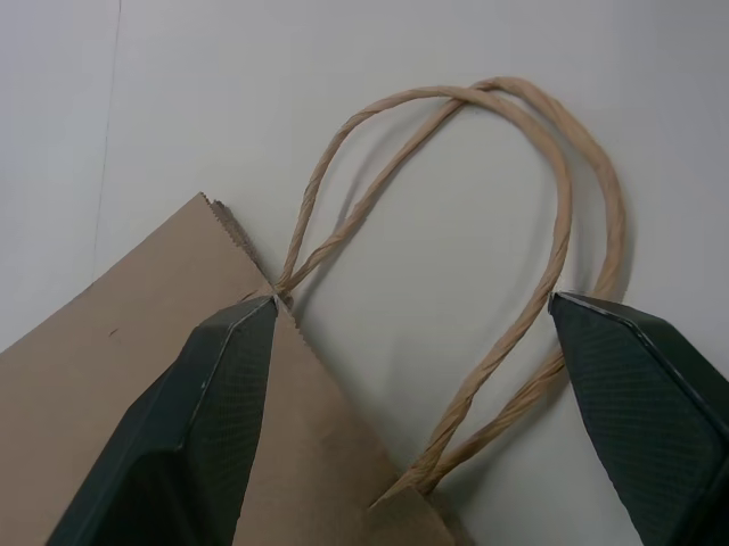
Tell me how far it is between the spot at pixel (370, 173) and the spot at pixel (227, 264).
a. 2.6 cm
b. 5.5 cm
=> b.
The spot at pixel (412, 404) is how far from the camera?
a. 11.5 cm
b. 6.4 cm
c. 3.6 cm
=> a.
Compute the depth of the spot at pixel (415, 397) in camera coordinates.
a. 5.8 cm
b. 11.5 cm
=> b.
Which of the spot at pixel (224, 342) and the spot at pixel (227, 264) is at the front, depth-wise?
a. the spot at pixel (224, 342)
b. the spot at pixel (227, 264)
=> a.
